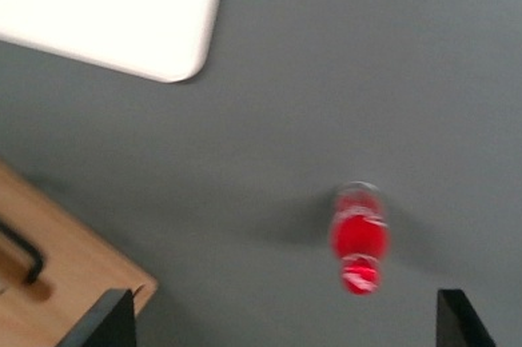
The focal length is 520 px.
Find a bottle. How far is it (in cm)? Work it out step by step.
Position in the image: (357, 230)
Endpoints: (330, 238), (387, 238)
Size in the image = 387 − 330 = 57 px
Real size ≈ 5.6 cm
Depth = focal length × real size ÷ size in the image = 520 × 5.6 ÷ 57 = 51.1 cm
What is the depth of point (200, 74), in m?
0.584
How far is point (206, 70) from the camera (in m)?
0.582
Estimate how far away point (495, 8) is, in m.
0.553
